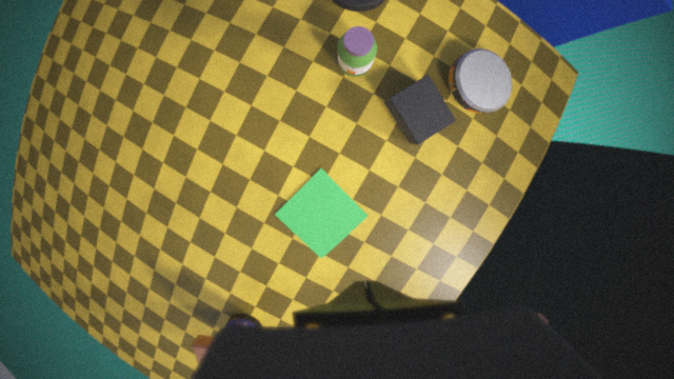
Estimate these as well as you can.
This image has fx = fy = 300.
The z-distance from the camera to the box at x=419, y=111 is 33.3 cm.
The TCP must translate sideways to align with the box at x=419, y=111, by 8.5 cm right.
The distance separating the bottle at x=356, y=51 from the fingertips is 24.1 cm.
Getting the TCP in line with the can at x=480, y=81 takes 17.1 cm right and 13.8 cm up.
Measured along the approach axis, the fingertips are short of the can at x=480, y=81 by 24.4 cm.
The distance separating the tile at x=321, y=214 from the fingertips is 28.9 cm.
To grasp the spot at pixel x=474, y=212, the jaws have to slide right.
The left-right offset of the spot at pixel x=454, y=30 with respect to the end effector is 15.2 cm right.
